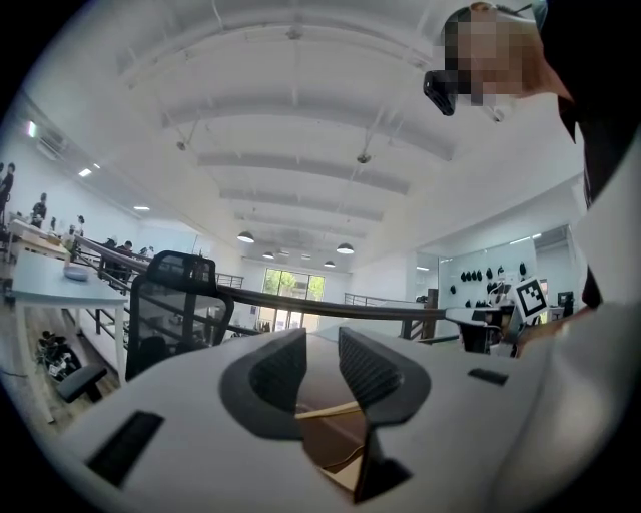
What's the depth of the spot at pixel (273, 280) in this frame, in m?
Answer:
Approx. 6.7 meters.
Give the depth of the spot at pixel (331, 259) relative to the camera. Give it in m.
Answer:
Approx. 6.9 meters.
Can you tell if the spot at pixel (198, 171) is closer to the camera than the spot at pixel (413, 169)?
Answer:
No.
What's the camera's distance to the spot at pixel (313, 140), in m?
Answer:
Approx. 2.5 meters.
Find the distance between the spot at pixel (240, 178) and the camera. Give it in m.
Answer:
Approx. 3.8 meters.
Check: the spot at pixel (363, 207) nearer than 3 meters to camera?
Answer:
No.
